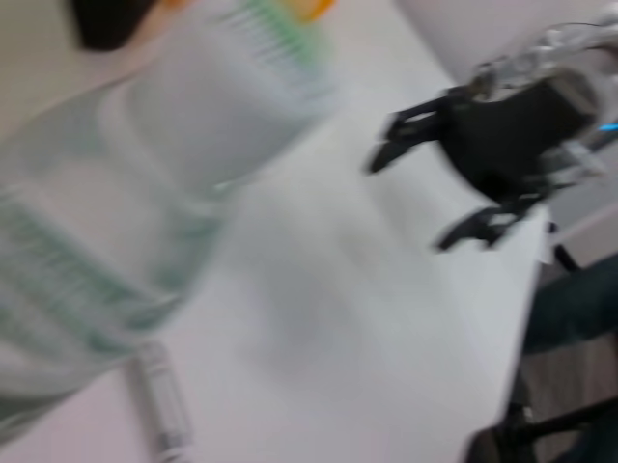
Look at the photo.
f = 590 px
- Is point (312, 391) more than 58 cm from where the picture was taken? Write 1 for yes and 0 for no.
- 0
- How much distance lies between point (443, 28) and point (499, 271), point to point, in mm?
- ~368 mm
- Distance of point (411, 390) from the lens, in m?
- ~0.365 m
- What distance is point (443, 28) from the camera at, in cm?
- ~75.1 cm
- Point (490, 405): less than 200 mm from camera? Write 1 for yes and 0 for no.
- 0
